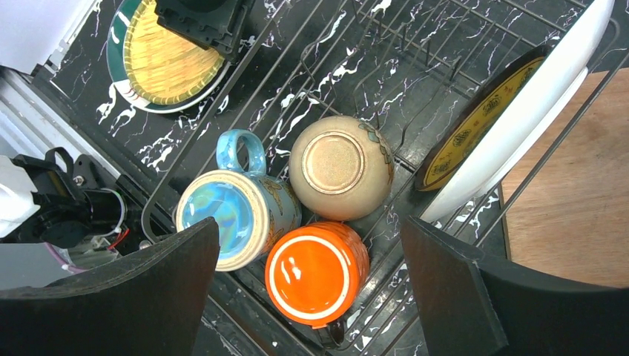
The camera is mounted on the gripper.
**which is farther from the gripper fingertips, the orange mug @ (317, 261) or the rack @ (407, 55)?**
The rack

**With the blue mug @ (250, 200) as the goal, is the required motion of the rack @ (407, 55) to the left or to the right in the image?**
Left

**compared to the rack @ (407, 55), is the blue mug @ (250, 200) farther from or closer to the camera?**
Closer

**To be placed on the blue mug @ (250, 200), does the rack @ (407, 55) have to go down or up in the frame?**
Down

